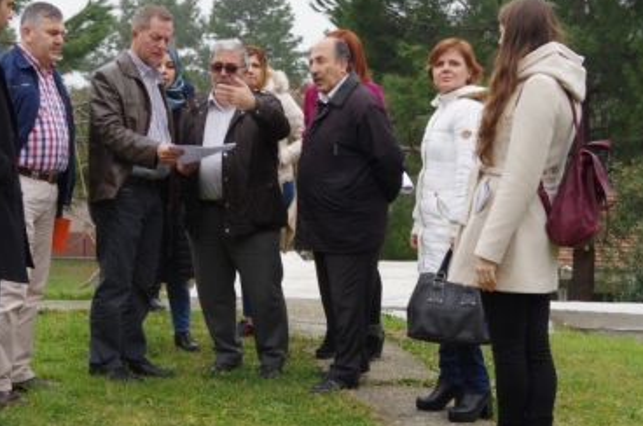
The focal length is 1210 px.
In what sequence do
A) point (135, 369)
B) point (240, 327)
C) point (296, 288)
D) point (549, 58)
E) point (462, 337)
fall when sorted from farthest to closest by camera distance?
point (296, 288) → point (240, 327) → point (135, 369) → point (462, 337) → point (549, 58)

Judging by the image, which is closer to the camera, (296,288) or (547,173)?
(547,173)

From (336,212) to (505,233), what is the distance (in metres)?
1.81

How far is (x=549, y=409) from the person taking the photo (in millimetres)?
4632

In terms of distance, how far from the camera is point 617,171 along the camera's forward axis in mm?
16729

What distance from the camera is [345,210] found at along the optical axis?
6.18 metres

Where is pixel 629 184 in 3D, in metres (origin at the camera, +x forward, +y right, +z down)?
(15.89, 4.02, -0.37)

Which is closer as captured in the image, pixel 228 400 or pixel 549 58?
pixel 549 58

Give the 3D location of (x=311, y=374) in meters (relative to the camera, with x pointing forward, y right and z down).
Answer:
(6.63, -0.05, 0.89)

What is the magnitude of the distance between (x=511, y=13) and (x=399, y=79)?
1393 cm

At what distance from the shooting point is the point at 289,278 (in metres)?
10.9

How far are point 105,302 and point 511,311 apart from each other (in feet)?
8.16

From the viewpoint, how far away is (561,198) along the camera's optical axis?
4563 mm

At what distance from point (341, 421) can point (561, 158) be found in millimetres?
1719

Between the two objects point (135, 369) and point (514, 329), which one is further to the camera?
point (135, 369)

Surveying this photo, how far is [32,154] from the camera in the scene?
19.1 feet

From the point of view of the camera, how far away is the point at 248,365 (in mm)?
6868

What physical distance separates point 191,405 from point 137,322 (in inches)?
34.0

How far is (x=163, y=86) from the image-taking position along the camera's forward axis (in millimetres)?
6836

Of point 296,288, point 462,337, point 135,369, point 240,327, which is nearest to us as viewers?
point 462,337

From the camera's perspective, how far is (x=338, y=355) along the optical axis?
6.30 m

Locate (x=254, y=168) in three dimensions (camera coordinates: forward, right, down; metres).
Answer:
(6.44, -0.36, -0.23)

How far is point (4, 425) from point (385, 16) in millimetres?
15095
